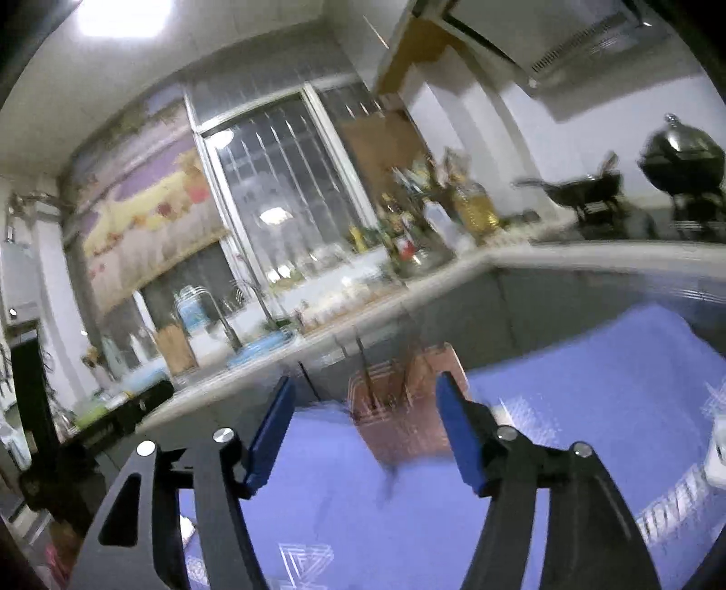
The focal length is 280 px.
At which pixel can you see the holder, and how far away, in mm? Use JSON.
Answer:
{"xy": [399, 413], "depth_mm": 338}

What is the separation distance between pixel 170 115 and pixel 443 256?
6.045 ft

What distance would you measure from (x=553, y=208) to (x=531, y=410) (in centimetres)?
113.7

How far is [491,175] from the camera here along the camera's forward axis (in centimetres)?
114.9

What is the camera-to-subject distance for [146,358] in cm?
125.0

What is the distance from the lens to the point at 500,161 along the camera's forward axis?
110.2 cm

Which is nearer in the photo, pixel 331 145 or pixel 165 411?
pixel 165 411

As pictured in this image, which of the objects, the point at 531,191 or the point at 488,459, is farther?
the point at 531,191

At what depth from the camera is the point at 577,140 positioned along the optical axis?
0.714 meters

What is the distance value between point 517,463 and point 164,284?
169.9cm

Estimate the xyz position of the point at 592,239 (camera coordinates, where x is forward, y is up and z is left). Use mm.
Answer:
(542, 187, -604)

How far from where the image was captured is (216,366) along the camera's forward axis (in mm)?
1134

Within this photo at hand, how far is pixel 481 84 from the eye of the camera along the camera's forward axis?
35.59 inches

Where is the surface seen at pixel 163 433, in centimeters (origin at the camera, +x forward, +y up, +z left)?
(77.6, -46.8, 76.7)

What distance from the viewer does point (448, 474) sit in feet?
1.026

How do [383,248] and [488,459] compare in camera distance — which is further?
[383,248]

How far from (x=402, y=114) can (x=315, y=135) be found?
0.560 meters

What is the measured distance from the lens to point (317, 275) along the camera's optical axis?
1350mm
